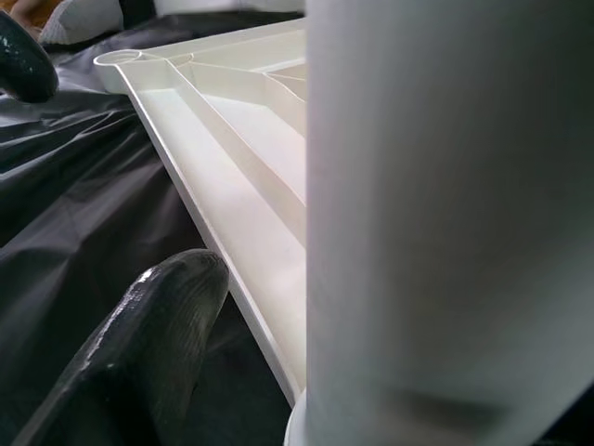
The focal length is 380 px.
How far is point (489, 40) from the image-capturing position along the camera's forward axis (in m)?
0.067

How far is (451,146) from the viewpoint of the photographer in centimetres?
8.6

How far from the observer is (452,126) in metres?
0.084

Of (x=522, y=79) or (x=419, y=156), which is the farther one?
(x=419, y=156)

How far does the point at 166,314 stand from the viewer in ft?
0.224

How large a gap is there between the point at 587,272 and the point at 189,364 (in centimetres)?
9.5

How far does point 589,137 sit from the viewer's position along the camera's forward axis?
7.7 centimetres

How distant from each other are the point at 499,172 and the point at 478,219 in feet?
0.044

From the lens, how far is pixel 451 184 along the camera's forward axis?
8.7 centimetres

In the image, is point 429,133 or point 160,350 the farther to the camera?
point 429,133

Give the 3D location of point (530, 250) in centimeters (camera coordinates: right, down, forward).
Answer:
(5.7, 0.8, 9.2)

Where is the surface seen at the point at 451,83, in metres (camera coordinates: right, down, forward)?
(0.032, -0.028, 0.078)

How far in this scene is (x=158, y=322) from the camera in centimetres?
6.7

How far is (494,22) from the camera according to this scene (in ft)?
0.221

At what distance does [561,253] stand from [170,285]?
88 mm

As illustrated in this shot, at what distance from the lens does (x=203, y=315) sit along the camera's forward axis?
0.267ft

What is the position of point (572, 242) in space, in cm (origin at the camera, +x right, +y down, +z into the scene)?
(6.4, 0.6, 8.7)
